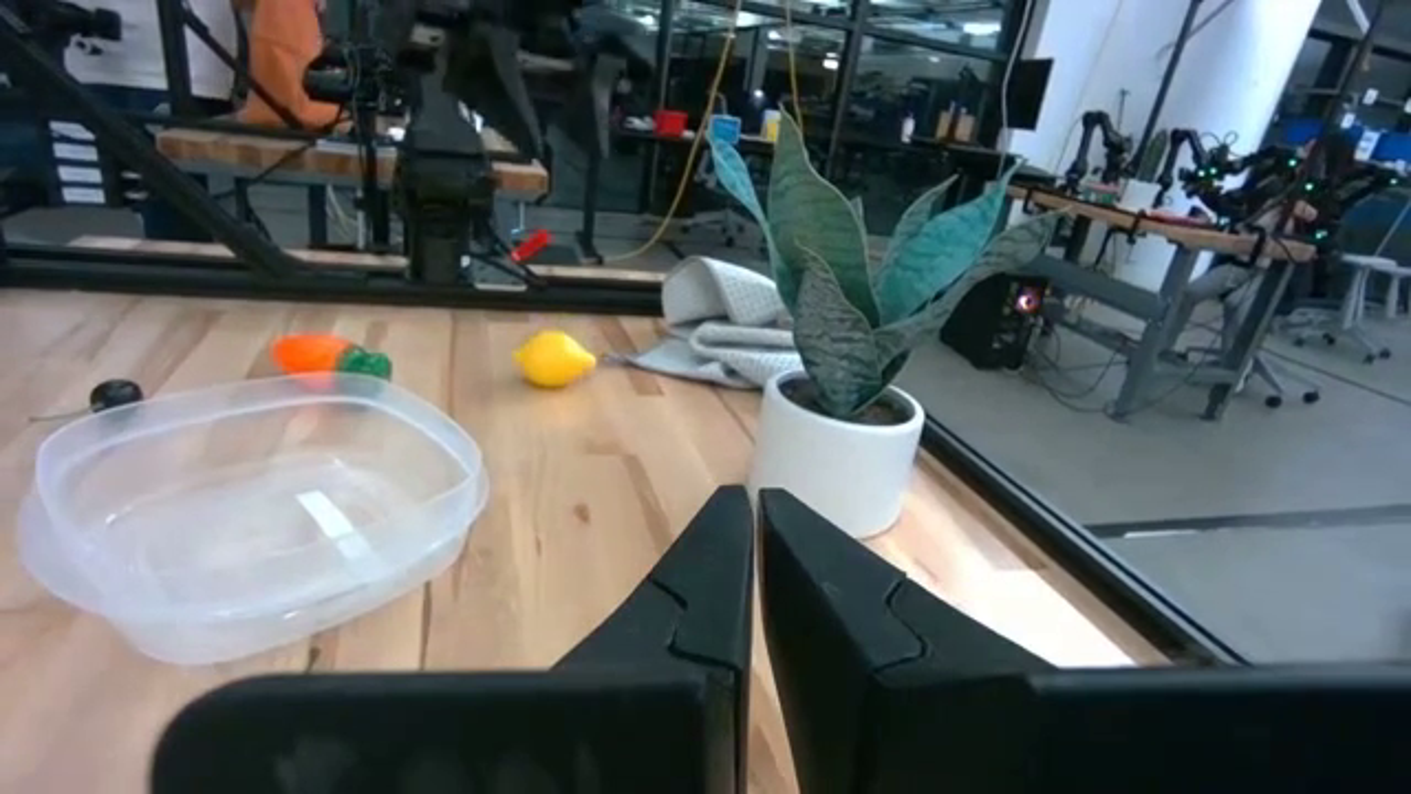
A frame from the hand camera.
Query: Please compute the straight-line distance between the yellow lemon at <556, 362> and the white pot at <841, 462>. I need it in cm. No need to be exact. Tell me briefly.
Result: The distance from the yellow lemon at <556, 362> to the white pot at <841, 462> is 25cm.
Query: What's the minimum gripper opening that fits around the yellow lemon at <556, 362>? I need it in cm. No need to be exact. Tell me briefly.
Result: The yellow lemon at <556, 362> is roughly 5cm across.
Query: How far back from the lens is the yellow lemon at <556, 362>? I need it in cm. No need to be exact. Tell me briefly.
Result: In camera coordinates, the yellow lemon at <556, 362> has a depth of 55cm.
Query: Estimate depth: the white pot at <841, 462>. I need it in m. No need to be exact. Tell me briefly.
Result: The white pot at <841, 462> appears at a camera distance of 0.41m.
